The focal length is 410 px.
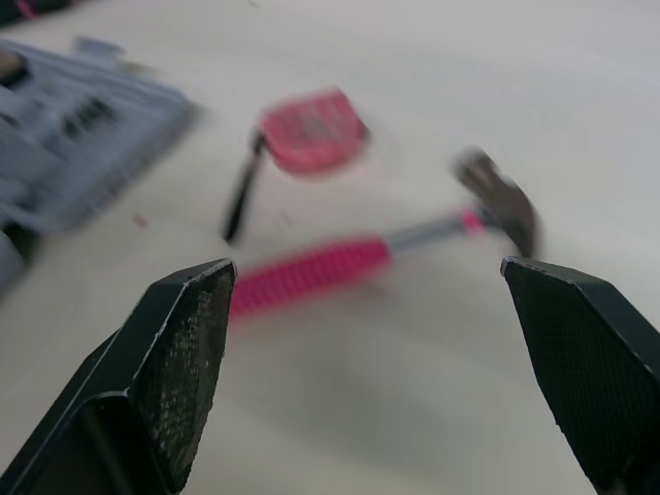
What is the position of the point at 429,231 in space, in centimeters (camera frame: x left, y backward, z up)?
(-4.8, -19.7, 0.9)

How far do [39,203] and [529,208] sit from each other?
25.2 cm

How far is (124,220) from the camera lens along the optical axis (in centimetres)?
21.5

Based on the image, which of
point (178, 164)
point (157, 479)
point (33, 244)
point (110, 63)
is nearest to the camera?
point (157, 479)

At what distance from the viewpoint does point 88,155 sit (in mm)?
238

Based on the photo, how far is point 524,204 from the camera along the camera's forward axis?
0.203 metres

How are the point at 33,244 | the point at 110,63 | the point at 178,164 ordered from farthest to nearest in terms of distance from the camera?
the point at 110,63
the point at 178,164
the point at 33,244

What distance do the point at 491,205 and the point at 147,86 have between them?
0.237 meters

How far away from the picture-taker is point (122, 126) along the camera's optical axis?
254 mm

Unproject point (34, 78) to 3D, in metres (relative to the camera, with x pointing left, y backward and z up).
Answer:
(0.214, -0.289, 0.123)

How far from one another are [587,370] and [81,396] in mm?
79

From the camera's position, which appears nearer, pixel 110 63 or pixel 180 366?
pixel 180 366

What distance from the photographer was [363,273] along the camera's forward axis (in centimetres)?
18.2

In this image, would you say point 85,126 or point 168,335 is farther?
point 85,126

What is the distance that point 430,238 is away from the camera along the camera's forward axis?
19.6cm

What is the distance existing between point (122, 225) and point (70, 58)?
17.8 centimetres

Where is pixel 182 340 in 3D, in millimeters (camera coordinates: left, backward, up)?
(25, -68, -15)

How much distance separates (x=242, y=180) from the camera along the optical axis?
0.232m

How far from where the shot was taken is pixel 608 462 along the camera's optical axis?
0.064 meters

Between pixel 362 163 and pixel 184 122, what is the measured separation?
0.121m

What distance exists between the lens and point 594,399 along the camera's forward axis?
6.7 cm

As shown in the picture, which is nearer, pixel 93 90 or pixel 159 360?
pixel 159 360

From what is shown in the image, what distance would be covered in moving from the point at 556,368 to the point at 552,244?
13.1cm
